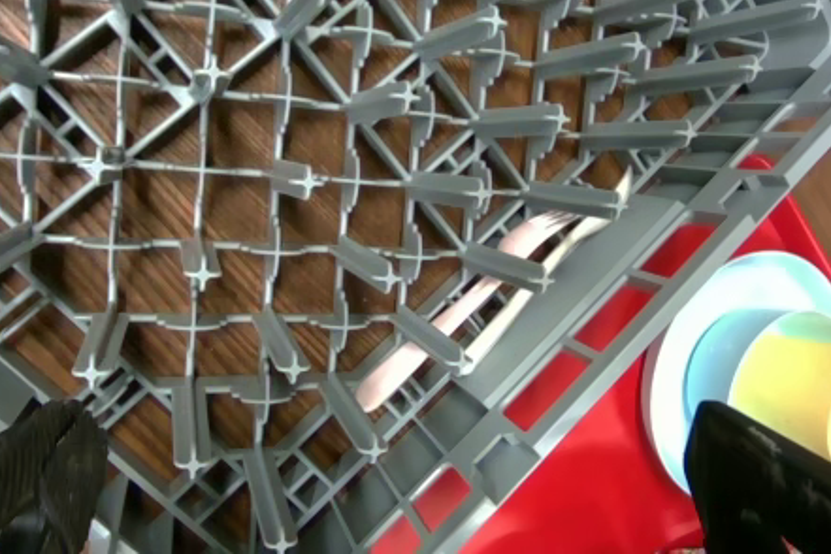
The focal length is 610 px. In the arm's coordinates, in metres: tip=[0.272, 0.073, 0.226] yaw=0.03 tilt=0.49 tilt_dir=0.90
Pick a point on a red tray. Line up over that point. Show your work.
Red tray: pixel (596, 504)
Going straight down, the gripper lands at: (244, 245)
Error right in the picture ≈ 0.233 m
Error up in the picture ≈ -0.187 m
Picture right, in the arm's axes = (cos(yaw), sin(yaw)) = (cos(0.03), sin(0.03)) = (1.000, 0.030)
Picture up, in the arm's axes = (-sin(yaw), cos(yaw)) = (-0.030, 1.000)
Move = error right × picture right + error up × picture up = 0.233 × (1.000, 0.030) + (-0.187) × (-0.030, 1.000) = (0.239, -0.180) m
New position = tip + move = (0.272, 0.073) + (0.239, -0.180) = (0.511, -0.107) m
Distance to move = √(0.239² + (-0.180)²) = 0.299 m
Lined up already (within 0.02 m)? 0.299 ≥ 0.02, so no
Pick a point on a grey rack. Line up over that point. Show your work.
Grey rack: pixel (790, 8)
Going straight down, the gripper lands at: (244, 245)
Error right in the picture ≈ 0.304 m
Error up in the picture ≈ 0.136 m
Picture right, in the arm's axes = (cos(yaw), sin(yaw)) = (cos(0.03), sin(0.03)) = (1.000, 0.030)
Picture up, in the arm's axes = (-sin(yaw), cos(yaw)) = (-0.030, 1.000)
Move = error right × picture right + error up × picture up = 0.304 × (1.000, 0.030) + 0.136 × (-0.030, 1.000) = (0.300, 0.145) m
New position = tip + move = (0.272, 0.073) + (0.300, 0.145) = (0.572, 0.218) m
Distance to move = √(0.300² + 0.145²) = 0.333 m
Lined up already (within 0.02 m)? 0.333 ≥ 0.02, so no
